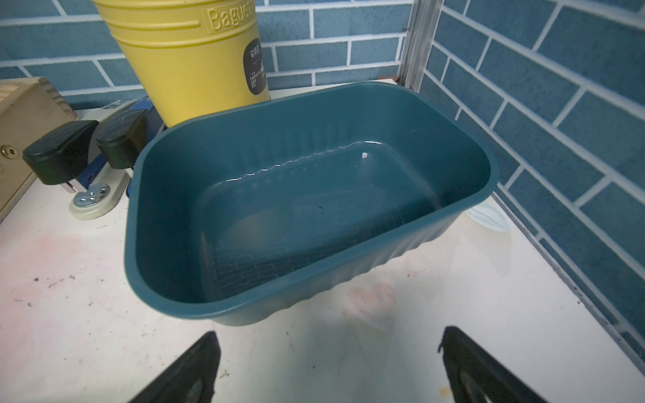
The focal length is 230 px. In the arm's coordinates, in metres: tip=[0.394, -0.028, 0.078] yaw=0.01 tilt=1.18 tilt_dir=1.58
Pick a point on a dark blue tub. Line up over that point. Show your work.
Dark blue tub: pixel (312, 208)
Where the gripper would land: (326, 367)
Offset right in the picture ≈ -0.014 m
Offset up in the picture ≈ 0.120 m
Picture right, in the arm's axes = (cos(yaw), sin(yaw)) = (cos(0.01), sin(0.01)) = (1.000, 0.010)
Picture up, in the arm's axes = (-sin(yaw), cos(yaw)) = (-0.010, 1.000)
Move = offset right × picture right + offset up × picture up = -0.014 × (1.000, 0.010) + 0.120 × (-0.010, 1.000) = (-0.015, 0.120) m
Target = tip + move = (0.394, -0.028) + (-0.015, 0.120) = (0.379, 0.092) m
Length of the move = √((-0.015)² + 0.120²) = 0.121 m
Already lined up (within 0.02 m)? 0.121 ≥ 0.02, so no
